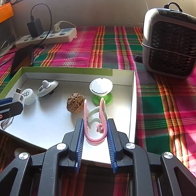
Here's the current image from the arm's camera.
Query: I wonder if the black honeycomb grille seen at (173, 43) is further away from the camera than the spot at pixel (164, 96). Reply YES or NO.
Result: NO
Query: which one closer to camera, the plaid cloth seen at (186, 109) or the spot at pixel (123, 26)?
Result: Pretty sure it's the plaid cloth seen at (186, 109).
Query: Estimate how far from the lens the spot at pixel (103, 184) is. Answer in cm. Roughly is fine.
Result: Roughly 13 centimetres from the viewpoint.
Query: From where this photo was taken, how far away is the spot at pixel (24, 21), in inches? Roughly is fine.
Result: About 18 inches from the camera.
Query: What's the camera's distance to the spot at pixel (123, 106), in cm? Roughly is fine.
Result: It's 20 centimetres away.
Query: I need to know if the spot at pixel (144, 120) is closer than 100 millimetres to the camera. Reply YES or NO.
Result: NO
